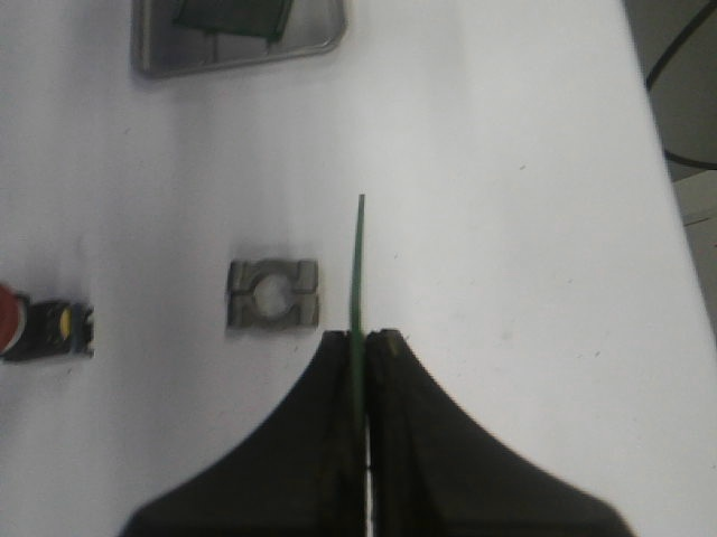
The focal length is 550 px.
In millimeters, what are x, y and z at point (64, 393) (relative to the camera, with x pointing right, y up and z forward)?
(-173, -88, 324)

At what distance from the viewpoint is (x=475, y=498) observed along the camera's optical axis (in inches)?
2.31

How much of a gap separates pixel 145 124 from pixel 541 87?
258mm

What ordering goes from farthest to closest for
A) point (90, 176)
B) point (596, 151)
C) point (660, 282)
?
point (90, 176)
point (596, 151)
point (660, 282)

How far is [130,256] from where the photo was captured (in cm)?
34.3

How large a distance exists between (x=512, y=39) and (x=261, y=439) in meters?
0.342

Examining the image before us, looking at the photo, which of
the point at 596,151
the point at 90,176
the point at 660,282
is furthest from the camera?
the point at 90,176

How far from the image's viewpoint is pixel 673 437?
0.290m

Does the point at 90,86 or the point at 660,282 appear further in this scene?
the point at 90,86

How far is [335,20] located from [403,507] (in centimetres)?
34.8

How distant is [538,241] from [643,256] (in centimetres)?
5.8

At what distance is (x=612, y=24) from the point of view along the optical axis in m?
0.354

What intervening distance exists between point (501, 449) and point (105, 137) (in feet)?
1.184

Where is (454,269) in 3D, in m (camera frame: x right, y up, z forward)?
(0.056, -0.015, 0.323)

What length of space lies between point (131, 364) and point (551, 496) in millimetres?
310

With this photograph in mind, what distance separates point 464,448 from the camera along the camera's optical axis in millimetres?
73

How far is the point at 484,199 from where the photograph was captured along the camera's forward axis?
0.332 meters

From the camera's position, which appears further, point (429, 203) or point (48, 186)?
point (48, 186)

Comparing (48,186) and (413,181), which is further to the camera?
(48,186)

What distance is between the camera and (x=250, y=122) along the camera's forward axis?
0.360m

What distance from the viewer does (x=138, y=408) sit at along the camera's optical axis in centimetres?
31.8

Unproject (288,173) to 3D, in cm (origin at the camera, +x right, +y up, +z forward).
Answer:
(-4.5, 4.4, 34.8)

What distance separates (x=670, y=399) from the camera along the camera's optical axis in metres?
0.294
